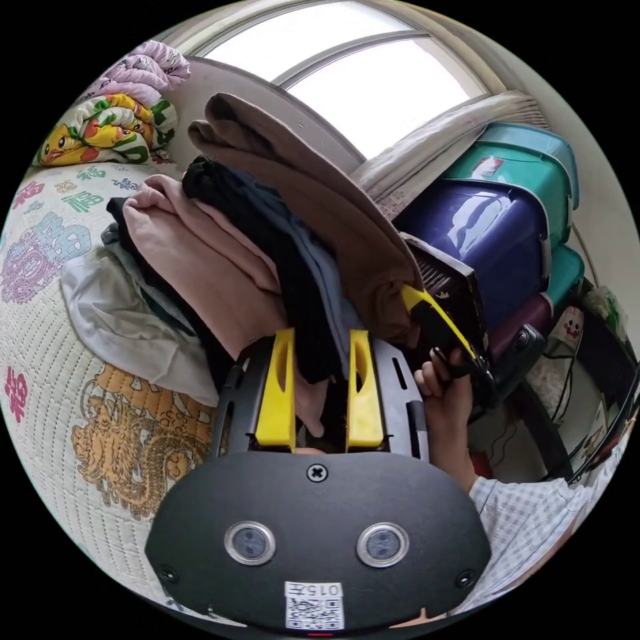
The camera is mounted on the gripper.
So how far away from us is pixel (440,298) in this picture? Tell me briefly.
Pixel (440,298) sits 0.382 meters from the camera.
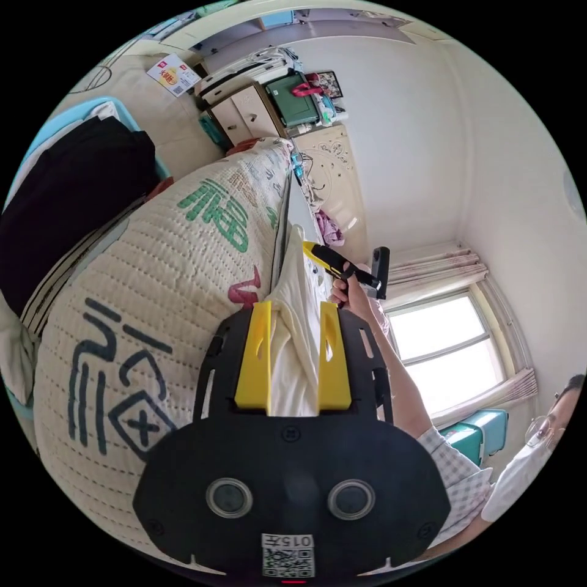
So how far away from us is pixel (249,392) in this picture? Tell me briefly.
Pixel (249,392) sits 0.064 meters from the camera.
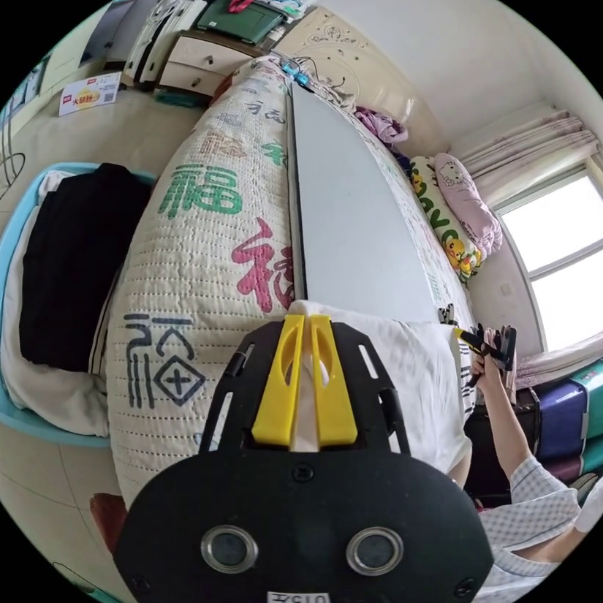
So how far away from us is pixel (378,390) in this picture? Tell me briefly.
Pixel (378,390) sits 0.072 meters from the camera.
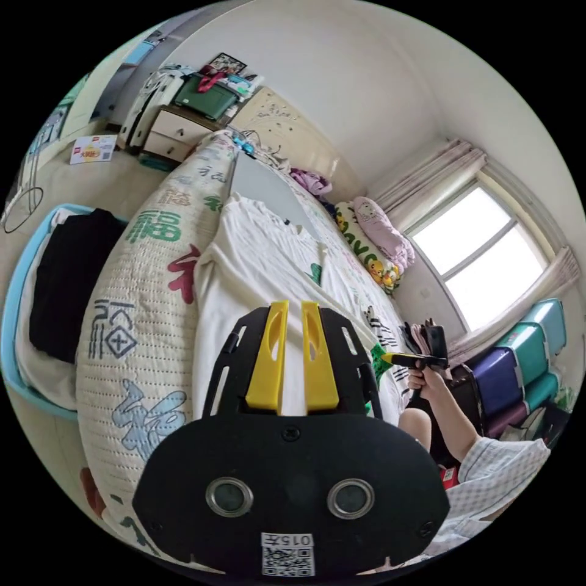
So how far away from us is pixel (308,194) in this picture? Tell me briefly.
Pixel (308,194) sits 1.553 meters from the camera.
